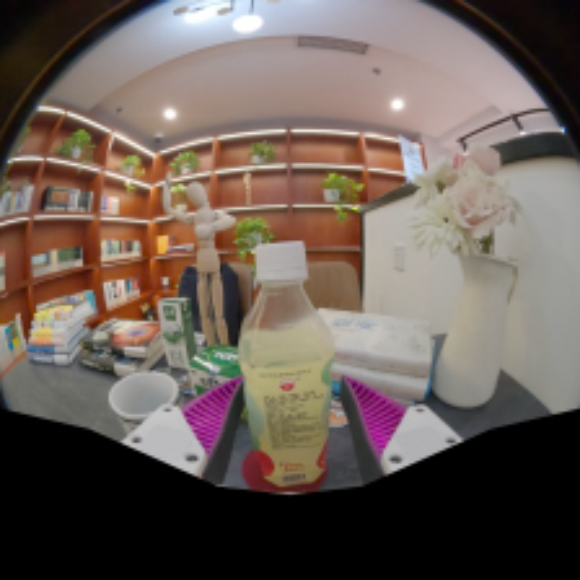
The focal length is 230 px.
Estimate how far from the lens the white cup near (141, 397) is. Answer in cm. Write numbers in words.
eighteen centimetres

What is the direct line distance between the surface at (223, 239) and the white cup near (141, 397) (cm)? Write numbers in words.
two hundred thirty-three centimetres

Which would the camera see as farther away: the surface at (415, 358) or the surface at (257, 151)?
the surface at (257, 151)

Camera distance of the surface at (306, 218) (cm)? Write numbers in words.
two hundred thirty-two centimetres

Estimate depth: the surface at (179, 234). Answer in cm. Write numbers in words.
two hundred thirty-six centimetres

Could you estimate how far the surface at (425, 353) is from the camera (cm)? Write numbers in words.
twenty-six centimetres

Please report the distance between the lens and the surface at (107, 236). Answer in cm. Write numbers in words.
one hundred sixty-four centimetres

